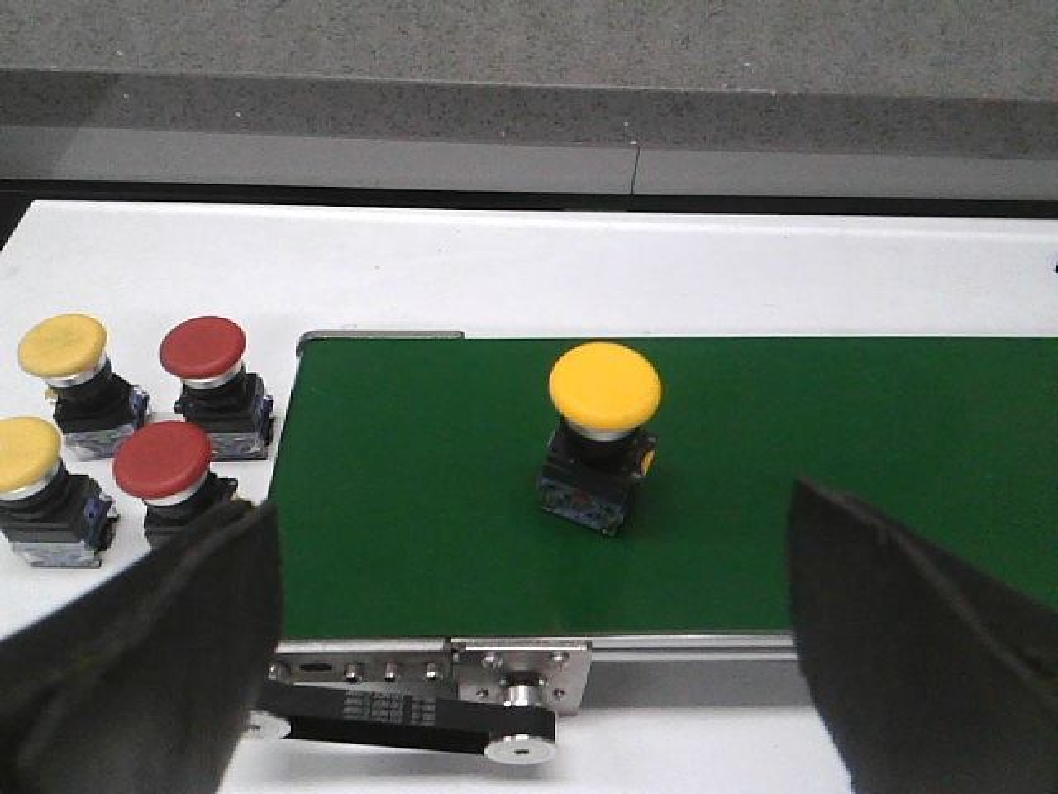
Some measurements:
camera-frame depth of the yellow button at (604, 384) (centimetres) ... 27.5
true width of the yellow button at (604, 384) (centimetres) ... 3.7
